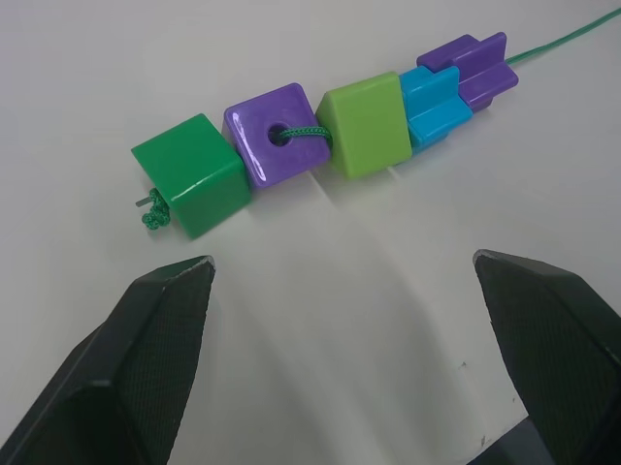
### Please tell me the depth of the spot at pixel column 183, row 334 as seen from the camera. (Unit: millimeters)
79 mm.

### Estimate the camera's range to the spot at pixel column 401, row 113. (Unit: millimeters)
150 mm.

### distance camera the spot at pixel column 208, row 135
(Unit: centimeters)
13.7 cm.

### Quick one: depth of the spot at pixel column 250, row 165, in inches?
5.3 in.

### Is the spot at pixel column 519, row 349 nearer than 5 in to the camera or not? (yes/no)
Yes.

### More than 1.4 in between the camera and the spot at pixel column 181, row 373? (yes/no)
Yes.

